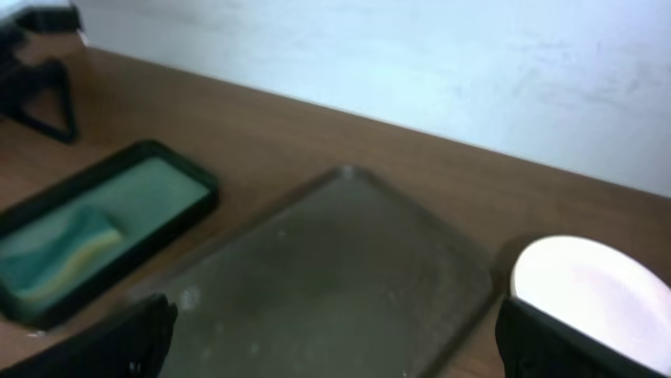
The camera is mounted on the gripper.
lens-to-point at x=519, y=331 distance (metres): 0.083
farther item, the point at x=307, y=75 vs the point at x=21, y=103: point at x=307, y=75
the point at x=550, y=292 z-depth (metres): 0.404
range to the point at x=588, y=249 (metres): 0.435
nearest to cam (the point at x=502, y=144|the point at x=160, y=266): point at x=160, y=266
